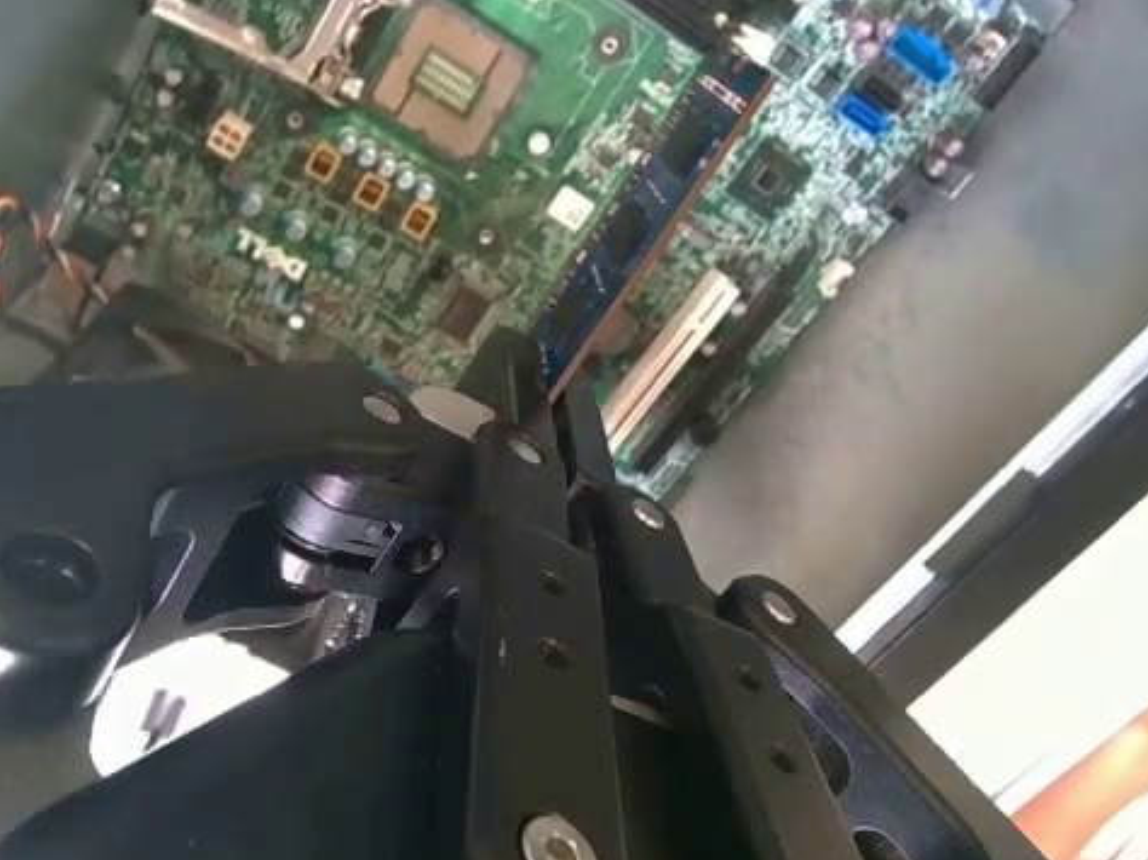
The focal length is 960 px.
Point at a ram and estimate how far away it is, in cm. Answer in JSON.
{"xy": [657, 204], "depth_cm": 14.1}
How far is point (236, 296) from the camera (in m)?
0.347
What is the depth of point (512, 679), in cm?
7.7
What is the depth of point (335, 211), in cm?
33.2
